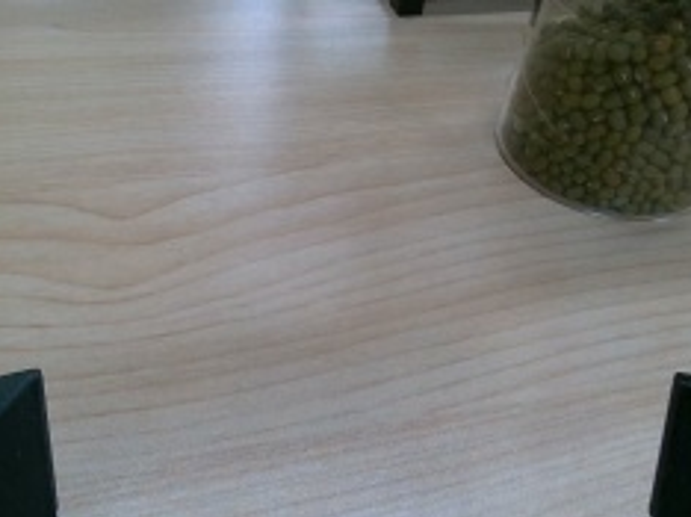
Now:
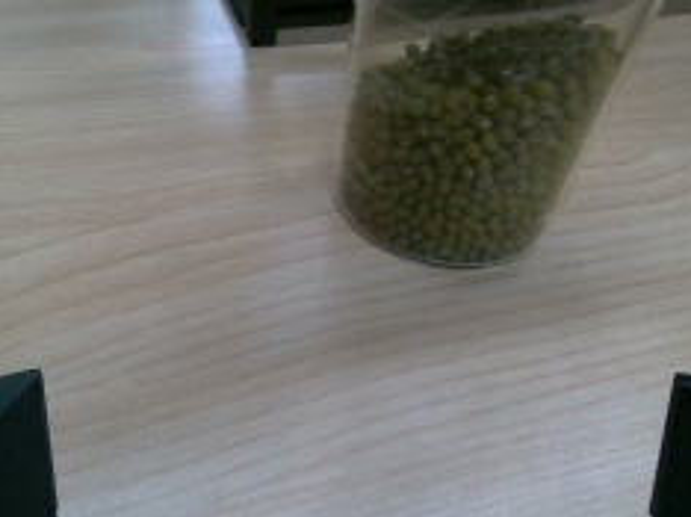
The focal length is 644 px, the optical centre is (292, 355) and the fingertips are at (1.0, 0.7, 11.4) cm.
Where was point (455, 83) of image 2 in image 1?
[653, 31]
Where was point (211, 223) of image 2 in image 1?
[384, 170]
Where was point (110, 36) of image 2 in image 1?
[262, 4]
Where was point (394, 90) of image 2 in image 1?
[588, 39]
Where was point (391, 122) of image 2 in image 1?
[586, 69]
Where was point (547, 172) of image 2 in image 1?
out of view
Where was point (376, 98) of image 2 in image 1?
[573, 46]
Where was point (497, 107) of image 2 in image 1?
out of view
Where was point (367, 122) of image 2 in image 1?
[559, 71]
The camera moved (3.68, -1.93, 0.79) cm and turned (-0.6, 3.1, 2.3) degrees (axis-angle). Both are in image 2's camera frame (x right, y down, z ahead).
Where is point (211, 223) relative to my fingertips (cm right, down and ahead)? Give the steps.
Same point in image 1: (384, 170)
Lens distortion: small
Without the rotation = (384, 170) rotated by (0.6, -3.1, -2.3) degrees = (341, 161)
Shift in x = 341 - 211 = 130 px
Pixels from centre = 341 - 292 = 49 px
Depth = (focal length * move right - pixels from centre * move ahead) / shift = (644 * 3.68 - 49 * 0.79) / 130 = (2369.92 - 38.71) / 130 = 2331.21 / 130 = 17.9 cm
Right of the camera = (x - centre x) * depth / focal length = (211 - 292) * 17.9 / 644 = -2.3 cm
Down from the camera = (y - centre y) * depth / focal length = (223 - 355) * 17.9 / 644 = -3.7 cm
From the fingertips = (right, down, depth) - fingertips = (-2.3, -3.7, 17.9) - (1.0, 0.7, 11.4) = (-3.3, -4.4, 6.5) cm
Between the fingers? no
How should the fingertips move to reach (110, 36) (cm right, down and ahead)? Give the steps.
Same point in image 1: (262, 4)
Lens distortion: small
Without the rotation = (262, 4) rotated by (0.6, -3.1, -2.3) degrees = (212, -4)
Shift in x = 212 - 110 = 102 px
Pixels from centre = 212 - 292 = -80 px
Depth = (focal length * move right - pixels from centre * move ahead) / shift = (644 * 3.68 - (-80) * 0.79) / 102 = (2369.92 - (-63.2)) / 102 = 2433.12 / 102 = 23.9 cm
Right of the camera = (x - centre x) * depth / focal length = (110 - 292) * 23.9 / 644 = -6.8 cm
Down from the camera = (y - centre y) * depth / focal length = (36 - 355) * 23.9 / 644 = -11.8 cm
From the fingertips = (right, down, depth) - fingertips = (-6.8, -11.8, 23.9) - (1.0, 0.7, 11.4) = (-7.8, -12.5, 12.5) cm
Between the fingers? no
